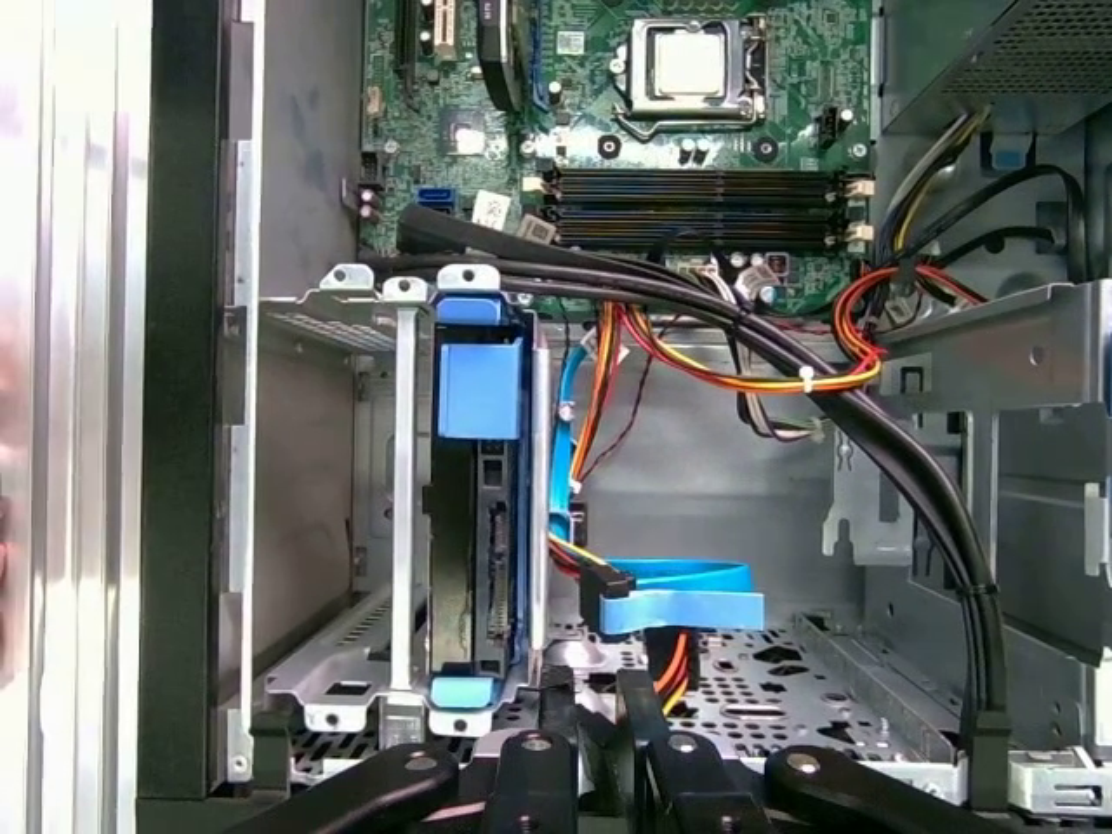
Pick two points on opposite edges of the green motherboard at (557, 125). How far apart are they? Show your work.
Actual span ≈ 24.4 cm
Edge pixels: (364, 125), (869, 125)
Span in the image = 869 − 364 = 505 px
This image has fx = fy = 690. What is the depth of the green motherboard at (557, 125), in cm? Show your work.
Distance = focal length × actual span ÷ span in the image = 690 × 24.4 ÷ 505 = 33.3 cm
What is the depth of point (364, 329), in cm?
25.1
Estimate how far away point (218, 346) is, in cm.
17.8
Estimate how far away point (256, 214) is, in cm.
18.3
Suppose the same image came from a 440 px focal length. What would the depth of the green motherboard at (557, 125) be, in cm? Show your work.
Distance = focal length × actual span ÷ span in the image = 440 × 24.4 ÷ 505 = 21.3 cm
